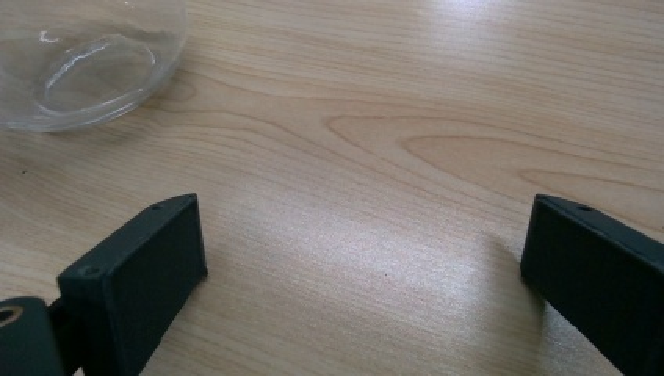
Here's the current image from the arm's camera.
farther of point column 292, row 351 and the jar at column 83, row 66 = the jar at column 83, row 66
farther of point column 44, row 93 and point column 18, row 215 = point column 44, row 93
farther of point column 163, row 115 and point column 58, row 232 = point column 163, row 115
depth at point column 246, row 347 = 0.09m
camera-to-point column 469, row 267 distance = 0.10m
3D dist point column 18, row 215 to the jar at column 83, row 66 = 0.07m
